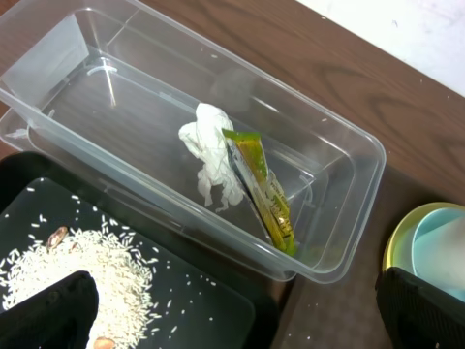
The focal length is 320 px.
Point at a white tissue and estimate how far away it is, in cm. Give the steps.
Pixel: (201, 136)
Endpoints: (197, 108), (232, 205)
Apparent size = √((232 − 197)² + (205 − 108)²) = 103 px
Actual size ≈ 10.3 cm
Depth = focal length × actual size / apparent size = 320 × 10.3 / 103 = 32.0 cm
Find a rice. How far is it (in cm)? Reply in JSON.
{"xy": [42, 267], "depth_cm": 27.5}
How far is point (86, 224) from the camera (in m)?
0.295
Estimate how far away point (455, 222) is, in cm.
29.4
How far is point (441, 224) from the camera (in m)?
0.342
